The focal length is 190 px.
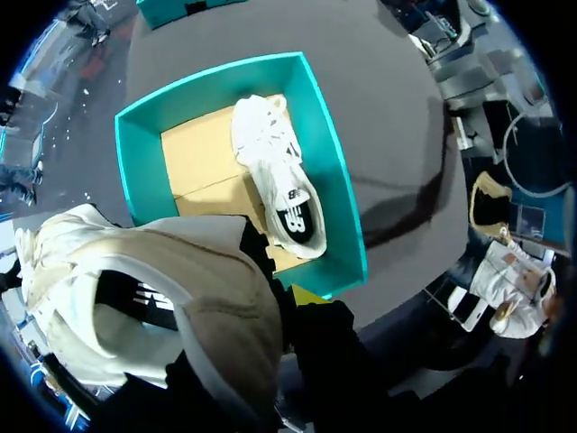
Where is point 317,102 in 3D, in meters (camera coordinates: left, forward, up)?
(-0.052, 0.228, 0.155)

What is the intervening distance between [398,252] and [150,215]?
555mm

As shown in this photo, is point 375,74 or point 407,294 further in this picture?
point 407,294

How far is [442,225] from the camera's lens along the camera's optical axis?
0.453 meters

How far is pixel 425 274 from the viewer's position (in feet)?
1.536

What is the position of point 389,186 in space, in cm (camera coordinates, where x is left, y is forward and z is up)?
(-26.4, 40.4, 6.9)

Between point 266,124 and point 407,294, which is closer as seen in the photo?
point 266,124

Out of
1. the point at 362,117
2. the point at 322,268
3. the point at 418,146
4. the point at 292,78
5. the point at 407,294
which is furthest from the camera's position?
the point at 407,294

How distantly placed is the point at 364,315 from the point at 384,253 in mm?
190

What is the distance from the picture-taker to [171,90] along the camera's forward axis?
0.643 feet

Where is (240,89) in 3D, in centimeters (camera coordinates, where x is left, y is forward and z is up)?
(7.0, 27.6, 21.7)

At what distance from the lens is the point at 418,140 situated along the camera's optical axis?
0.403 meters

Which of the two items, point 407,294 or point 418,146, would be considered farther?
point 407,294

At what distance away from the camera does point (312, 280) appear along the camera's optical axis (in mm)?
316

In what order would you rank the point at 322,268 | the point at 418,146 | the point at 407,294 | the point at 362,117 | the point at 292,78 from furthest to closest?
the point at 407,294
the point at 418,146
the point at 362,117
the point at 322,268
the point at 292,78

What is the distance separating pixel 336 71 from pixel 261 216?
38.7 cm

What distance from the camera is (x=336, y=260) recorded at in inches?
13.71

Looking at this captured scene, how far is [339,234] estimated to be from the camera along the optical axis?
307mm

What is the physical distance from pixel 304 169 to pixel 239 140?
144 mm

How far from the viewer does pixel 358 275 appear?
27.7cm

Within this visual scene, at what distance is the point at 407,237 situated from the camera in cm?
43.3

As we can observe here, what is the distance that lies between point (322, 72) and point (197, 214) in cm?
41.7

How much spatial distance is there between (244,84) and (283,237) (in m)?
0.259
